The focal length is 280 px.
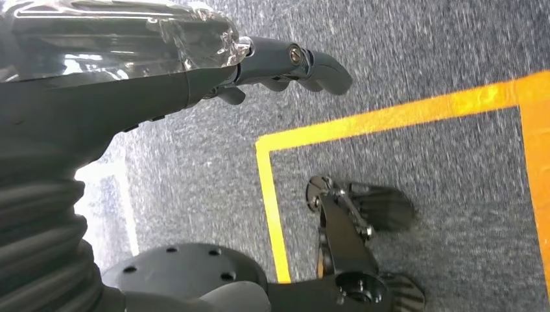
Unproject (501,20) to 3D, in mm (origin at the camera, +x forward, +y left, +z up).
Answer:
(430, -351, 213)

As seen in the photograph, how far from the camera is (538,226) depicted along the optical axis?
43.3 cm

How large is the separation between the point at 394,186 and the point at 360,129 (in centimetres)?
12.7

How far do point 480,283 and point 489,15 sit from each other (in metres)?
0.441

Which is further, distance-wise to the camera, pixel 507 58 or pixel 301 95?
pixel 301 95

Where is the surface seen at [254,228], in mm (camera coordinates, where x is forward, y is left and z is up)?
(710, 51, -177)

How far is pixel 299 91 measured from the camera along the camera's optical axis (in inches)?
24.12

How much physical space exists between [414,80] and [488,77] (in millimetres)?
108

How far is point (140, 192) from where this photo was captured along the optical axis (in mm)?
933

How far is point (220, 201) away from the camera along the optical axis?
75.8cm

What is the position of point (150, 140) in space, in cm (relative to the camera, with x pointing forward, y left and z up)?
(88.7, 39.5, 5.5)

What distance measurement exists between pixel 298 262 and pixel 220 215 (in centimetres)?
24.6

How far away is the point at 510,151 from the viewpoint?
440 millimetres

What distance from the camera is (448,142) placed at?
0.481 metres

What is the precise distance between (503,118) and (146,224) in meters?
0.973

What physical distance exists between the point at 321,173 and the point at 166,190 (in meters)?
0.510

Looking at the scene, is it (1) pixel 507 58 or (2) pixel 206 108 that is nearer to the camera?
(1) pixel 507 58

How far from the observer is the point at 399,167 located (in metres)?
0.525

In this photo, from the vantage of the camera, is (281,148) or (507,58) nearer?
(507,58)

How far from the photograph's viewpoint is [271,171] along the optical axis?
669mm

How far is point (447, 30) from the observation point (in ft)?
1.528
